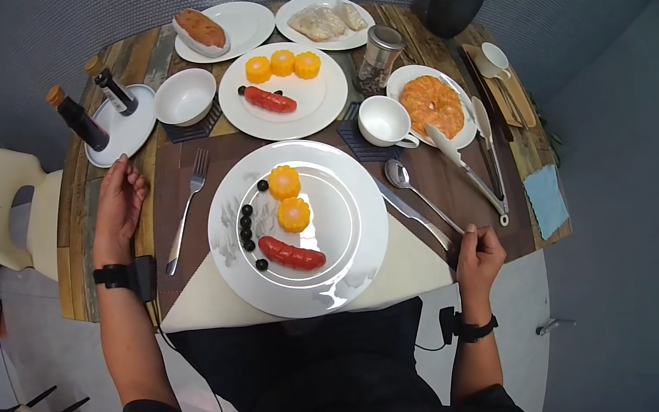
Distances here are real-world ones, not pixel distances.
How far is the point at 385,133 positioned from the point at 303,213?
20.0cm

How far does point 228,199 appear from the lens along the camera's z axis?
36.7cm

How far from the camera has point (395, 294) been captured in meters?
0.381

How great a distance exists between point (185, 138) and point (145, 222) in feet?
0.515

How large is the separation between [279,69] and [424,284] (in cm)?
43.5

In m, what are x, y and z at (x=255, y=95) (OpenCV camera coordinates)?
(-0.120, -0.183, 0.399)

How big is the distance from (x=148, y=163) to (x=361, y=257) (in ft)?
1.257

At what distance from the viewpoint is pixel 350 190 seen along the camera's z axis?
15.34 inches

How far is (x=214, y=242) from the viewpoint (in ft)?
1.138

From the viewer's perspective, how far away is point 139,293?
0.979 ft

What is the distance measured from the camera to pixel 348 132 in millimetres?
433

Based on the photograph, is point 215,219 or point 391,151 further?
point 391,151

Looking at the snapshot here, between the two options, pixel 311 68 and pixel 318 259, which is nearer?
pixel 318 259

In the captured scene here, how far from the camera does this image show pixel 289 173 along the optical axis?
0.364m

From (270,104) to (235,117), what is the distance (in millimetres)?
62

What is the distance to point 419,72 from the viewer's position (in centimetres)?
48.0

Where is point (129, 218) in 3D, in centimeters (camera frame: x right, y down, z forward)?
(-30.3, 1.9, 32.0)

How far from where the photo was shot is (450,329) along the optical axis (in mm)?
411

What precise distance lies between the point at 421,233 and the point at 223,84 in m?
0.423

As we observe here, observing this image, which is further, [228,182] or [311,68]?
[311,68]

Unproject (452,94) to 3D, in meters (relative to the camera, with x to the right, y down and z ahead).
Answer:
(0.238, -0.211, 0.439)
